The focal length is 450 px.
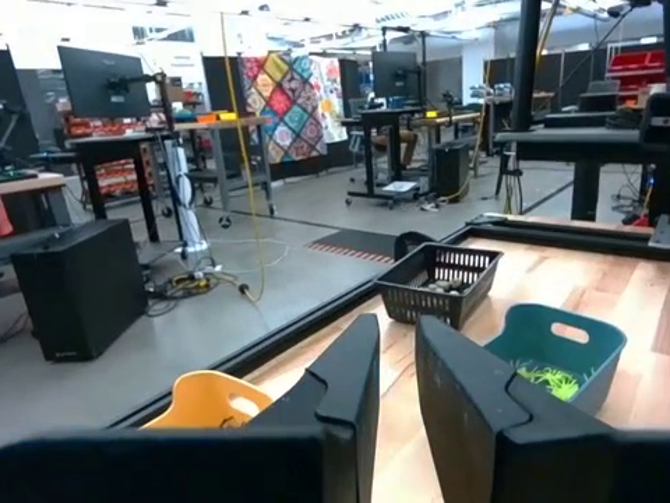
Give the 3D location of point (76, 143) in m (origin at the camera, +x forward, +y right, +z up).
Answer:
(2.907, -1.623, 0.679)

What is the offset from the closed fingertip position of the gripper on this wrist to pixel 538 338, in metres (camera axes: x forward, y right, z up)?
(0.300, 0.173, -0.061)

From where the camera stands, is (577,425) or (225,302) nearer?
(577,425)

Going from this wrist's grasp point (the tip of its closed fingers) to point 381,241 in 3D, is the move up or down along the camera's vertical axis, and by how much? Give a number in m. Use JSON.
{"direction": "up", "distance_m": 0.102}

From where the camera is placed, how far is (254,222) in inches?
176.78

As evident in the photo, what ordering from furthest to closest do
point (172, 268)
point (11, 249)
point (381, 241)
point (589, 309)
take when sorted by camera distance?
point (381, 241) > point (172, 268) > point (11, 249) > point (589, 309)

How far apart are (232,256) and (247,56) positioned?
9.868 ft

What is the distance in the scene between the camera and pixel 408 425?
362 mm

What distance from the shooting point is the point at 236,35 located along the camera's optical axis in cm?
556.0

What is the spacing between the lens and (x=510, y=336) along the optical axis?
0.411 metres

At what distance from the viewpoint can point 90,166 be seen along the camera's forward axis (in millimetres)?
3014

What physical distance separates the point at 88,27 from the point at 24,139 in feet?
7.460

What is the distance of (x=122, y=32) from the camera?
4.850 m

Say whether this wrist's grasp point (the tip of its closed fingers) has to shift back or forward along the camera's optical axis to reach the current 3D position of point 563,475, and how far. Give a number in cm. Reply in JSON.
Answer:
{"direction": "back", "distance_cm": 6.5}

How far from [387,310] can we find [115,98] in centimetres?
313.7

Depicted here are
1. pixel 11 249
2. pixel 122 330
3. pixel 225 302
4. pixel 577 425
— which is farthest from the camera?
pixel 225 302

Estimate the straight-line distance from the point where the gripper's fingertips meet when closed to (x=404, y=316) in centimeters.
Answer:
41.8

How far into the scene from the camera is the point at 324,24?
5.732 meters

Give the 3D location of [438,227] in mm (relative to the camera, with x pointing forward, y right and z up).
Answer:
(3766, 877, 204)

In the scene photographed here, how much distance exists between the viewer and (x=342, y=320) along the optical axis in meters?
0.543

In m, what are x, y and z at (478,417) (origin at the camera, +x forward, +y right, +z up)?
(0.066, 0.021, -0.025)

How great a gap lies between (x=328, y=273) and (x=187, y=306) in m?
0.915

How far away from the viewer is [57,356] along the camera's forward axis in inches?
87.24

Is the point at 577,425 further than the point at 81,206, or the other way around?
the point at 81,206

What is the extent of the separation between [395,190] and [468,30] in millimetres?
2277

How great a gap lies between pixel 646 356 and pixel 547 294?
6.34 inches

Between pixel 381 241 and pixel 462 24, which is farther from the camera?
pixel 462 24
